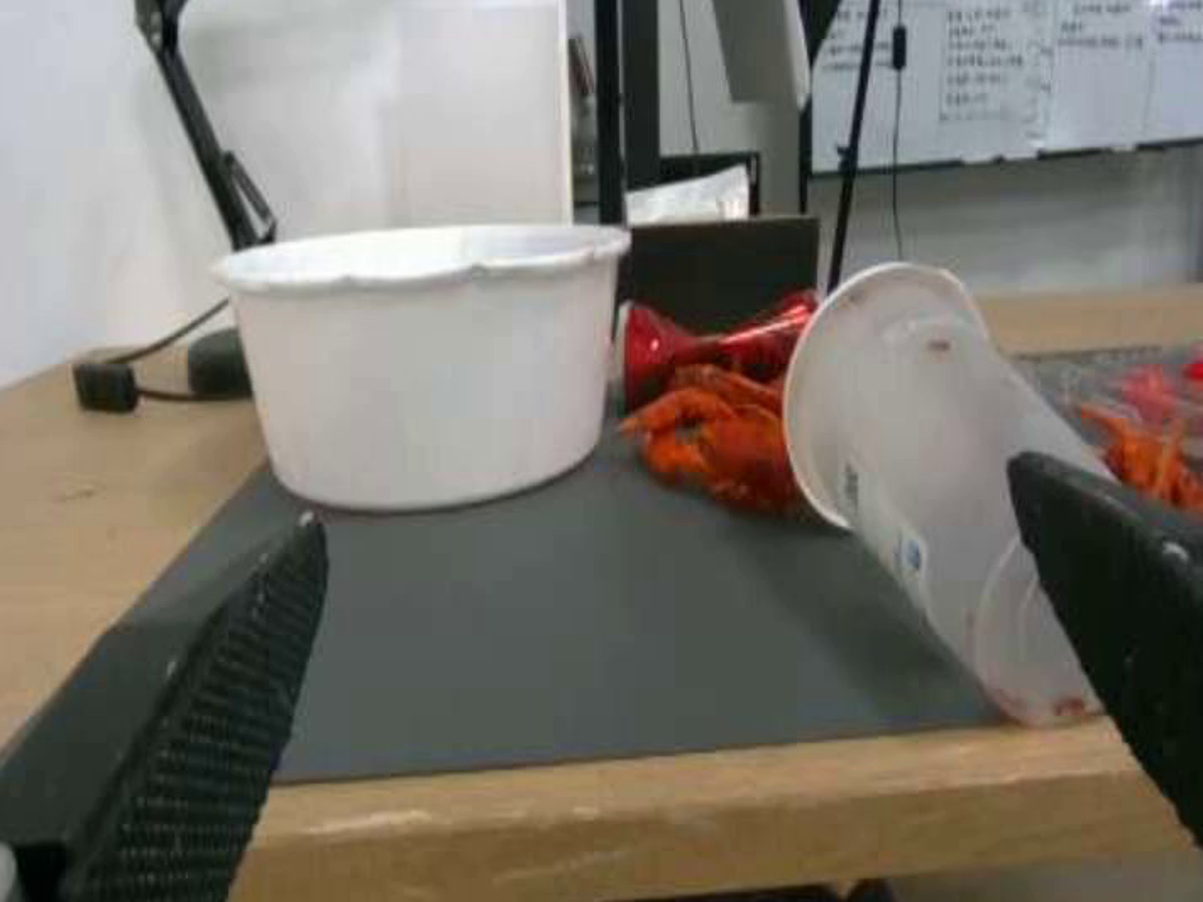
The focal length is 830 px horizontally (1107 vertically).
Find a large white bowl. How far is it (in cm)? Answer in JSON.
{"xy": [427, 361], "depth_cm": 36.8}
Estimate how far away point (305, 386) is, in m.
0.380
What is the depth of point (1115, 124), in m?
2.604
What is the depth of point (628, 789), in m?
0.215
